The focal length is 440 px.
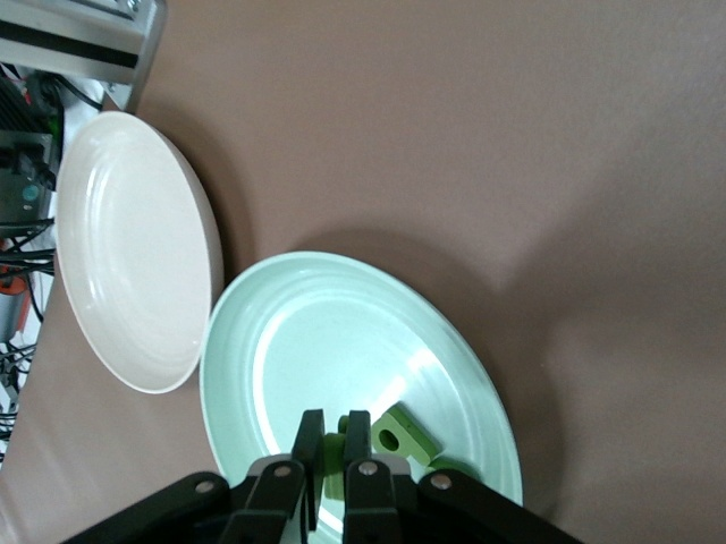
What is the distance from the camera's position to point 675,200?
0.152m

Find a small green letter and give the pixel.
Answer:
(336, 456)

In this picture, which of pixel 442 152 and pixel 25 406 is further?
pixel 25 406

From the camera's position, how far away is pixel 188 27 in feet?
0.879

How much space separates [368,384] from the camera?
9.15 inches

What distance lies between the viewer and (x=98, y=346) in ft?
1.145

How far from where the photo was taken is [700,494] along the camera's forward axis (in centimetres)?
16.3

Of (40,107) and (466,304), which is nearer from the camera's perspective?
(466,304)

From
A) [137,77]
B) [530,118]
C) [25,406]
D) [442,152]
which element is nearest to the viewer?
[530,118]

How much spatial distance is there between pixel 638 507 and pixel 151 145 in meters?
0.331

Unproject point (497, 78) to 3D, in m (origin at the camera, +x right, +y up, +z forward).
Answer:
(0.053, 0.079, 0.177)

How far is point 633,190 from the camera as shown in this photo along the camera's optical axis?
15.8cm

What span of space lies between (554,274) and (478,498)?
0.343 ft

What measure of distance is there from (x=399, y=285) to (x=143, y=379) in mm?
242

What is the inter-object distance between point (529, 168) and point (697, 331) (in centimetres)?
8.5

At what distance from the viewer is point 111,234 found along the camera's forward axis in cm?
35.0

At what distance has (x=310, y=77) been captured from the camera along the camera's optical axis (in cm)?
22.6

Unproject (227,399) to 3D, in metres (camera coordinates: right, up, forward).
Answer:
(-0.088, -0.080, 0.278)
